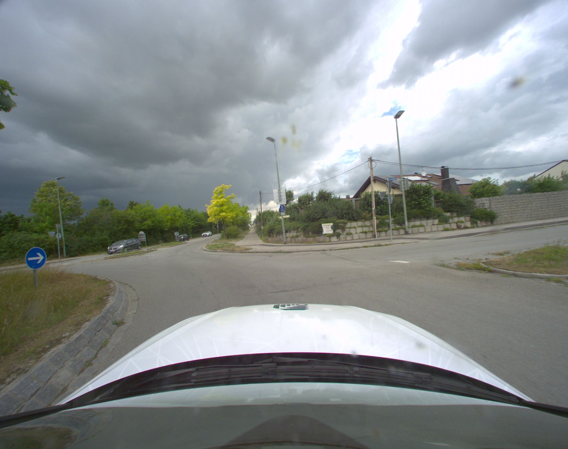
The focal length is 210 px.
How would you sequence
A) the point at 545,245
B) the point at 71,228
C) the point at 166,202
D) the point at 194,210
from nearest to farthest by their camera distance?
1. the point at 545,245
2. the point at 71,228
3. the point at 166,202
4. the point at 194,210

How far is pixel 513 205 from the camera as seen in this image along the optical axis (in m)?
16.3

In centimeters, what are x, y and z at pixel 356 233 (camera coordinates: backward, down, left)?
(-1473, 71, -475)

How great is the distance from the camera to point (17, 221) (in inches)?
865

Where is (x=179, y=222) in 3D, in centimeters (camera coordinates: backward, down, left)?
(-4529, -24, 2314)

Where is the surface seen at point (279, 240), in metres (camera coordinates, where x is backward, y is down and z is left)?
(-18.47, 1.46, 0.73)

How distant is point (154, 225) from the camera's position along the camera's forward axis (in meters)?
38.3

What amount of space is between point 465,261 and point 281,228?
14.3 meters

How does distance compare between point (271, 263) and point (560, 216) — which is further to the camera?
point (560, 216)

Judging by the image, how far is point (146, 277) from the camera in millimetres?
7544

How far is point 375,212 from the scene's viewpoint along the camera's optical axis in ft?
52.0

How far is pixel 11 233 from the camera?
63.2 ft

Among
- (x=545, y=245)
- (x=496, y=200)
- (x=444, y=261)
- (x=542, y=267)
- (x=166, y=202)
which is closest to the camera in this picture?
(x=542, y=267)

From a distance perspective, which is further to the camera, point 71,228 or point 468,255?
point 71,228

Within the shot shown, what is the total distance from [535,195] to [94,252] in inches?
1684

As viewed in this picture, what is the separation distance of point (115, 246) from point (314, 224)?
72.3 ft

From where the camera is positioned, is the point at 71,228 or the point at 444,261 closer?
the point at 444,261

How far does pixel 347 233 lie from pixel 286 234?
5951 mm

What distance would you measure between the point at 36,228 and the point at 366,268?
106ft

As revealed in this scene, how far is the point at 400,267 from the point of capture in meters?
6.37

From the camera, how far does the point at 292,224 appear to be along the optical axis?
18.9 metres

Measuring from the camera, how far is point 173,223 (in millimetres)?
50103

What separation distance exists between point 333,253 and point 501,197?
15386 mm
